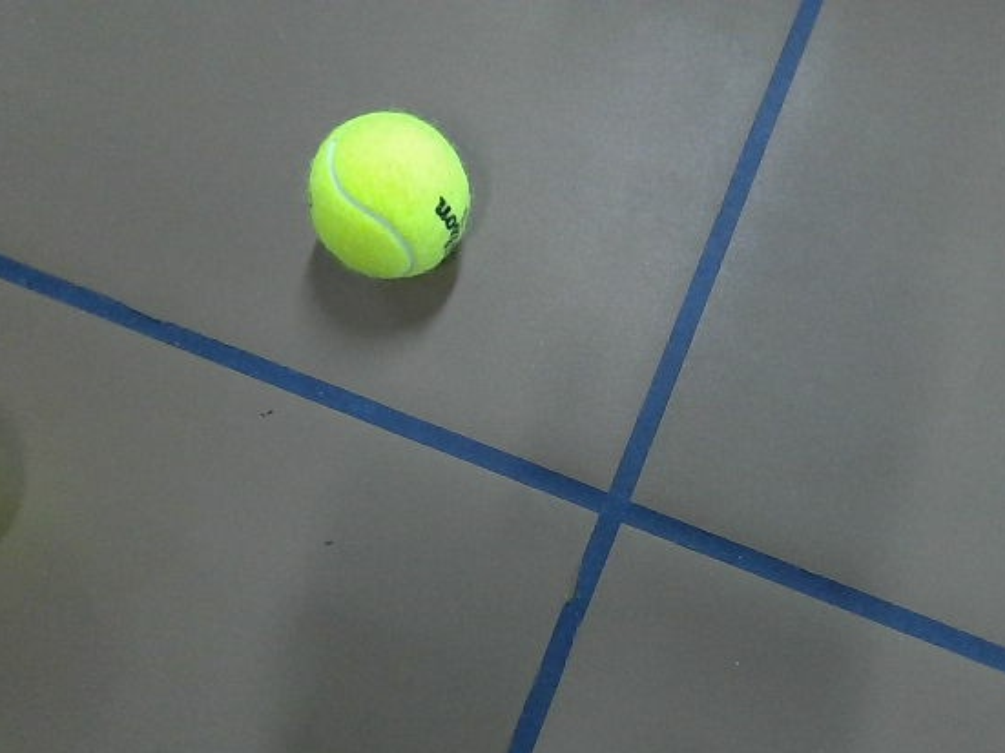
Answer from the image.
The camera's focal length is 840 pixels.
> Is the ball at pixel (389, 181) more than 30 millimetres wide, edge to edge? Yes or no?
Yes
